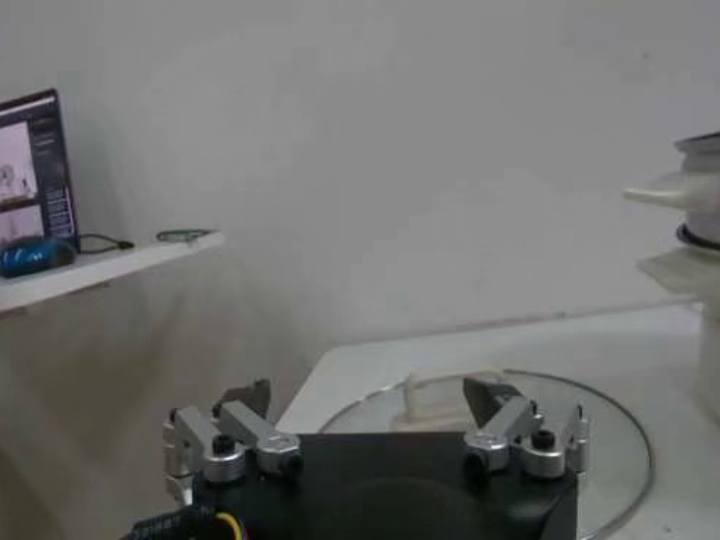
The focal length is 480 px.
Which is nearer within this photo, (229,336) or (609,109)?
(609,109)

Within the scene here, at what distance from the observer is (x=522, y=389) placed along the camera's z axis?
497 millimetres

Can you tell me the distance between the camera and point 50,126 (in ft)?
2.32

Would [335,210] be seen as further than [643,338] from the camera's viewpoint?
Yes

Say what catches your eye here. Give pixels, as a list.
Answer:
- glass cover [616, 433]

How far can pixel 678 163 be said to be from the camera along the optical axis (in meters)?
0.62

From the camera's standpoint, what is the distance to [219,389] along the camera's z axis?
0.83m

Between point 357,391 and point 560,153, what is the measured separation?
0.41 meters

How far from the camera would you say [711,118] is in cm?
60.9

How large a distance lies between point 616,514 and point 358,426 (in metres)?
0.24

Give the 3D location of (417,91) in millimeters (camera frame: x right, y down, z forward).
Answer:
(78, -246, 670)

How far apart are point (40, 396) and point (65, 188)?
1.510 feet

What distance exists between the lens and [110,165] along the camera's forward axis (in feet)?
2.58

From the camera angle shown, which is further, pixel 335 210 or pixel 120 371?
pixel 120 371

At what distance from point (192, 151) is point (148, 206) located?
0.401 ft

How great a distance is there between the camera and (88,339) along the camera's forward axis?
2.828ft

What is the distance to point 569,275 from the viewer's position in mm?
679

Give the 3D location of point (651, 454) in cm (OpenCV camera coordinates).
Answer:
(21.4, 13.5, 35.6)
